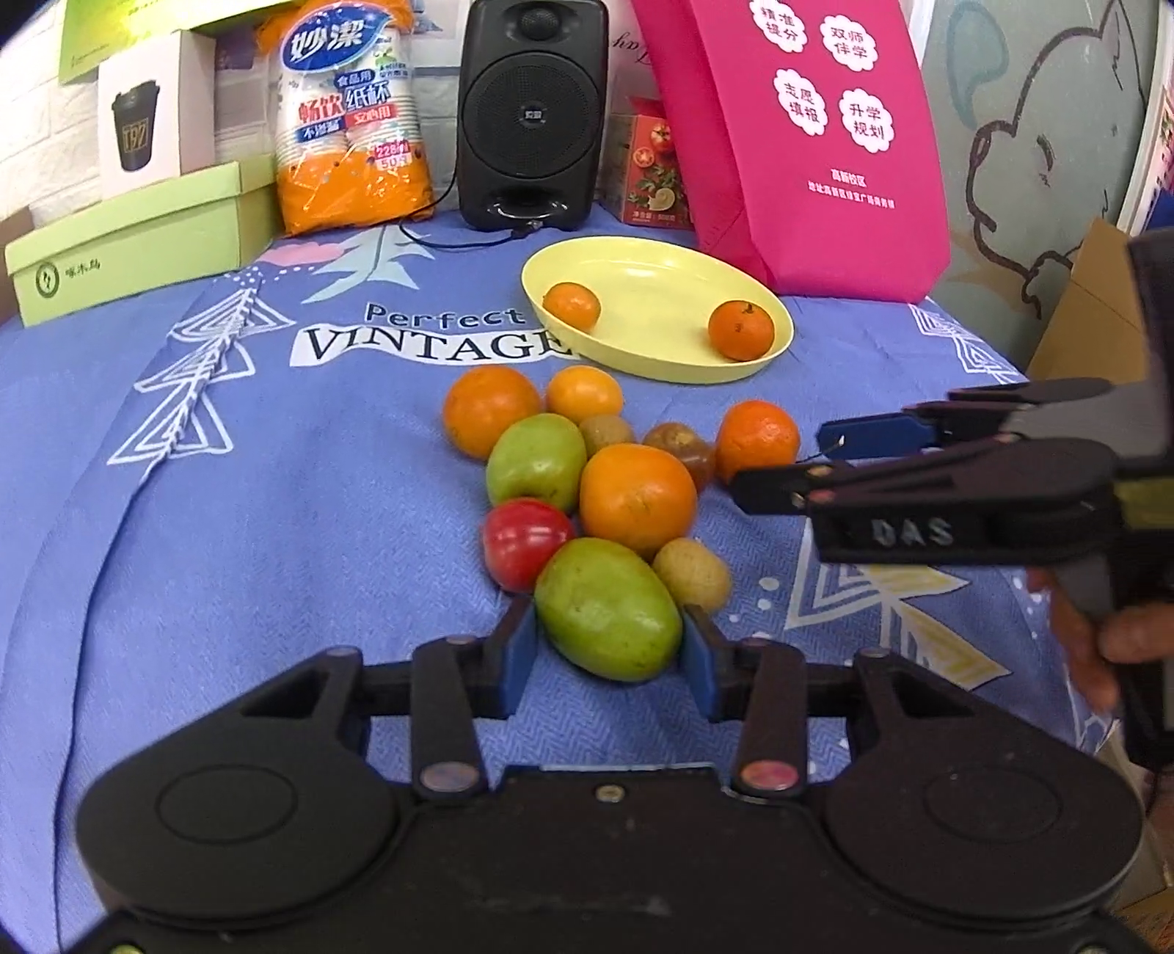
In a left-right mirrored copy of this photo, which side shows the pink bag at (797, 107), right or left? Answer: left
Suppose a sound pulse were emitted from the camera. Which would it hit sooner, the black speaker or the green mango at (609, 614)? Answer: the green mango
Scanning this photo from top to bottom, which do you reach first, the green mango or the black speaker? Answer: the black speaker
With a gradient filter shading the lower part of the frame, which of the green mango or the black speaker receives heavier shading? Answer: the green mango
